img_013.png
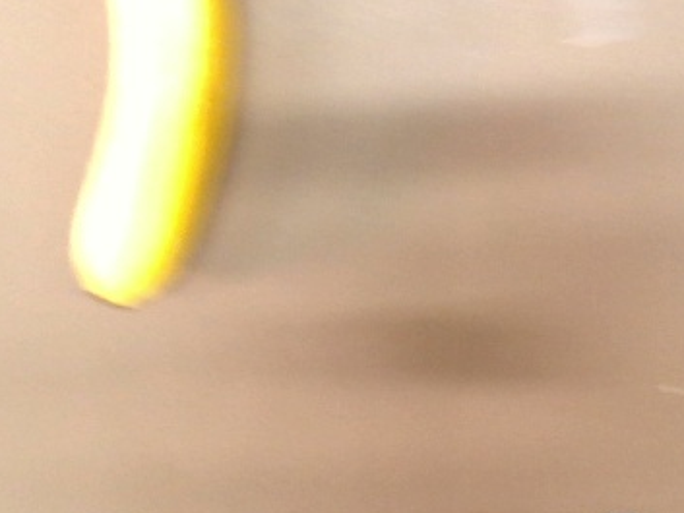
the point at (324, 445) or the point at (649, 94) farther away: the point at (324, 445)
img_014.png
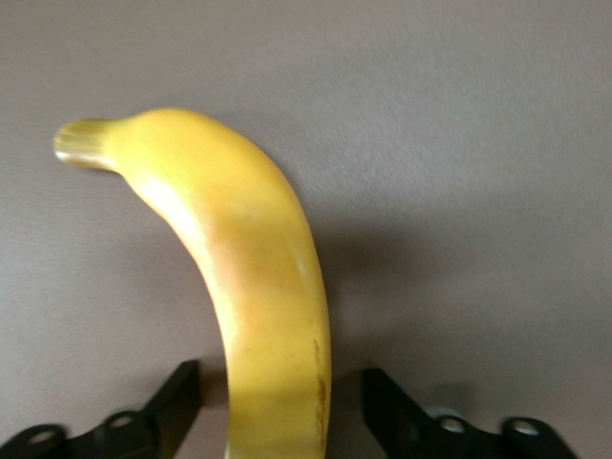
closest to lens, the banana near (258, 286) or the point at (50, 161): the banana near (258, 286)
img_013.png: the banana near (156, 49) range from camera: 29 cm
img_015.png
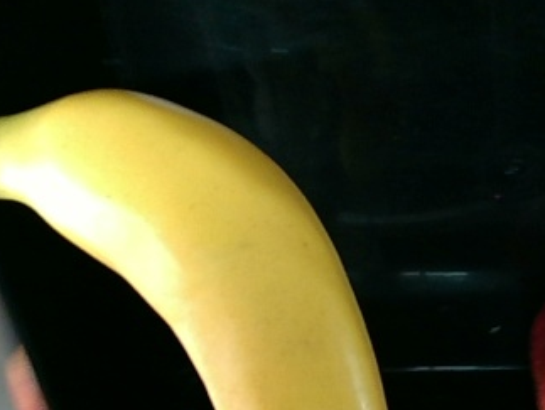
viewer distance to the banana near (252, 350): 11 cm
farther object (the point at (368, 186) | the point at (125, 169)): the point at (368, 186)
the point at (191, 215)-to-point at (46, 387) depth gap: 10 cm
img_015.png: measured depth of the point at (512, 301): 28 cm
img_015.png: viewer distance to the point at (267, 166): 12 cm
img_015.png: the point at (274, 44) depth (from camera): 25 cm
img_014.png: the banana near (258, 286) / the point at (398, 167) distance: 6 cm
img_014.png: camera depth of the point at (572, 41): 12 cm
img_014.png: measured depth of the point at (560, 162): 12 cm
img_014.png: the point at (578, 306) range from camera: 13 cm
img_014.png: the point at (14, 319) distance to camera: 15 cm
